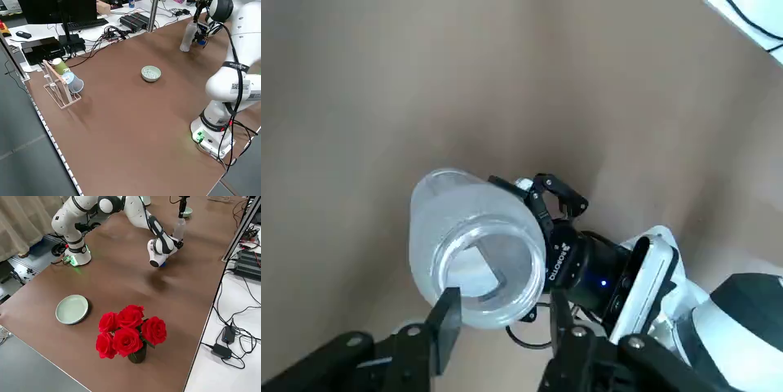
How far is the ice cube at pixel (474, 271) displaced sideways from the gripper fingers in centimeters? Around 2.0cm to the left.
How far ahead of the fingertips, in the direction they point, is the ice cube at pixel (474, 271) in centimeters? Looks like 2.9cm.
Teleop check: in the wrist view, should I jog up or down to line up with the ice cube at pixel (474, 271), and how far in centimeters? Around 0.5cm up, I think.
